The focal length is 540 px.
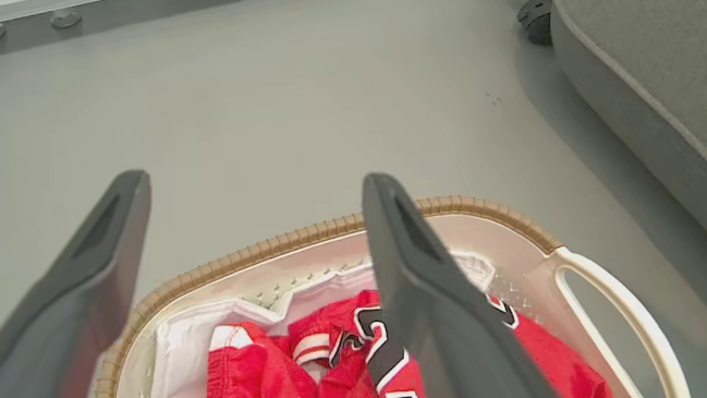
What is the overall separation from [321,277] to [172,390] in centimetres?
12.3

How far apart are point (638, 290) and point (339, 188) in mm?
283

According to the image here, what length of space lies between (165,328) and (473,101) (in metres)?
0.449

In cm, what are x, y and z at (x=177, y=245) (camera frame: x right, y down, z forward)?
(-16.1, 4.4, 47.9)

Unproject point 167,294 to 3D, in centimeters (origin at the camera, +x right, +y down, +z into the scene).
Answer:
(-10.8, 5.7, 30.4)

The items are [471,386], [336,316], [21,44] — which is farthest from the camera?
[21,44]

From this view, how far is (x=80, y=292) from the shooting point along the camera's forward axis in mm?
72

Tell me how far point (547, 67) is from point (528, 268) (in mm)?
387

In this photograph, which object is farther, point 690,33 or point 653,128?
point 653,128

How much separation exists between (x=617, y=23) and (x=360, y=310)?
0.366 metres

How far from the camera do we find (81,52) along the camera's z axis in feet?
1.905

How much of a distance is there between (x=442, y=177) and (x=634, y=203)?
0.192 m

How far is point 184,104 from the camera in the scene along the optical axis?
565 millimetres

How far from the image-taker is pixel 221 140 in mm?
548

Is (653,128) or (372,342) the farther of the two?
(653,128)

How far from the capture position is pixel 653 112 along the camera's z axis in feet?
1.684

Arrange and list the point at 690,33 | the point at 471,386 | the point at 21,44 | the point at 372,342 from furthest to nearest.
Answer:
the point at 21,44 → the point at 690,33 → the point at 372,342 → the point at 471,386

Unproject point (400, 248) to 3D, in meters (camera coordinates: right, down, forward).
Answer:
(0.007, 0.008, 0.091)

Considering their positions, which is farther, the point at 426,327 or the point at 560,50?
the point at 560,50

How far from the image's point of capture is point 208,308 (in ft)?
1.097

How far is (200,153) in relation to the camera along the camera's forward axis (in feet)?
1.755

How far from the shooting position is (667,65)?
1.583 ft

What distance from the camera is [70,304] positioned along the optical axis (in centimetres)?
6.9
